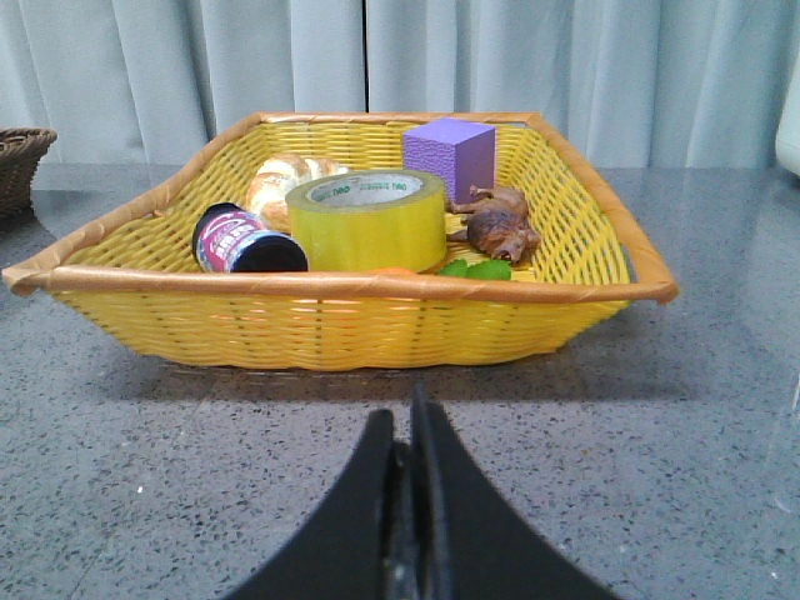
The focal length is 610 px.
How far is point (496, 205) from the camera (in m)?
0.45
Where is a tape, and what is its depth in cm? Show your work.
Location: (365, 221)
Endpoints: (289, 221), (444, 221)
Apparent span = 444 - 289 = 155 px
Actual span ≈ 10.4 cm
Depth = focal length × actual span / apparent span = 610 × 10.4 / 155 = 40.9 cm
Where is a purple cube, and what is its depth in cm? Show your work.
Location: (449, 158)
Endpoints: (403, 160), (495, 160)
Apparent span = 495 - 403 = 92 px
Actual span ≈ 8.1 cm
Depth = focal length × actual span / apparent span = 610 × 8.1 / 92 = 53.7 cm
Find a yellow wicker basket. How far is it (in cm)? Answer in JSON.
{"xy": [339, 314], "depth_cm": 26.9}
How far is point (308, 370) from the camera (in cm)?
31.8
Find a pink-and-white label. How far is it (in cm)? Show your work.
Location: (246, 241)
Endpoints: (202, 265), (247, 213)
Apparent span = √((247 - 202)² + (265 - 213)²) = 69 px
Actual span ≈ 4.2 cm
Depth = focal length × actual span / apparent span = 610 × 4.2 / 69 = 37.1 cm
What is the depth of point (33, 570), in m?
0.20
